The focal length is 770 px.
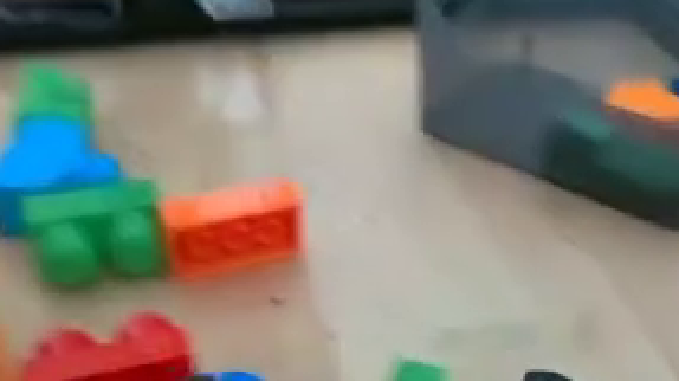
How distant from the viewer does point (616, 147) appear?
39.9 centimetres

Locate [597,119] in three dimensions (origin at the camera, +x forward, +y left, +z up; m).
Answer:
(0.397, -0.128, 0.034)

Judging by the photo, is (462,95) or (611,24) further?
(611,24)

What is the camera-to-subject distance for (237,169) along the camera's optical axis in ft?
1.43

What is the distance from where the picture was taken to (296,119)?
1.589ft

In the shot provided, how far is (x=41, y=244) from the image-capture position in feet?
1.11

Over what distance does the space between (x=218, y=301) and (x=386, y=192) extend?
12.1 cm

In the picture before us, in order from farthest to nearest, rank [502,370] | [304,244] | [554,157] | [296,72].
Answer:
[296,72] > [554,157] > [304,244] > [502,370]

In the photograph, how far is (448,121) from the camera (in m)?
0.45

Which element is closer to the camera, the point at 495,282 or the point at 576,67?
the point at 495,282

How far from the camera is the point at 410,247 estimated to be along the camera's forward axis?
0.39 m

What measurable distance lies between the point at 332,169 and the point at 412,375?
183mm

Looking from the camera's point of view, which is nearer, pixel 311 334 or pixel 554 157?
pixel 311 334

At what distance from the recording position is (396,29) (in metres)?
0.60

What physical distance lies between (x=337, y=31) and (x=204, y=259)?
28.2cm

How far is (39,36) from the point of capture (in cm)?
53.7

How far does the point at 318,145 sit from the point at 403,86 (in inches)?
3.75

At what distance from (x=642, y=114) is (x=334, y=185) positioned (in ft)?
0.52

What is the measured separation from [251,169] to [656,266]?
0.22 meters

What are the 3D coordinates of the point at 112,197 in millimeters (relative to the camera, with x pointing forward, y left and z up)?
(353, 106, -4)

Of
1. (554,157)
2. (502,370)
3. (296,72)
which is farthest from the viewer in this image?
(296,72)

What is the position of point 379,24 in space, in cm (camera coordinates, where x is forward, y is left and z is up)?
(59.6, -2.9, 12.3)

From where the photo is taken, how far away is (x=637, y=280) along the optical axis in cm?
37.1
